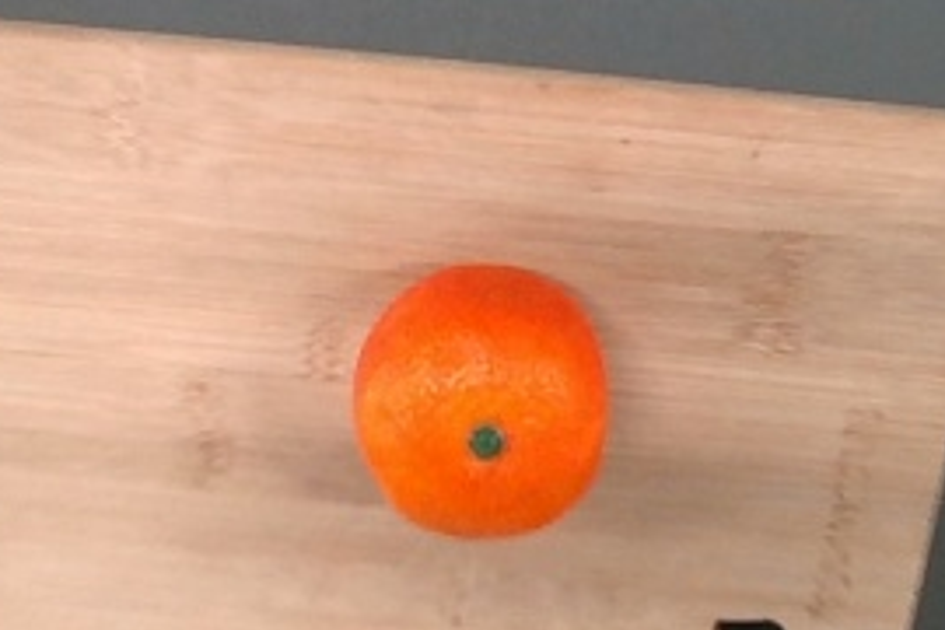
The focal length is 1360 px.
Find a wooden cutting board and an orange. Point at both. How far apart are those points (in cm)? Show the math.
Wooden cutting board: pixel (103, 271), depth ≈ 38.0 cm
Orange: pixel (477, 393), depth ≈ 32.5 cm
Difference across the image ≈ 10.5 cm
Depth difference = 38.0 - 32.5 = 5.5 cm
Distance = √(difference across the image² + depth difference²) = √(10.5² + 5.5²) = 11.9 cm
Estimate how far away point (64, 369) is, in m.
0.388
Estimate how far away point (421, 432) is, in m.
0.326
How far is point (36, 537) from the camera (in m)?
0.403
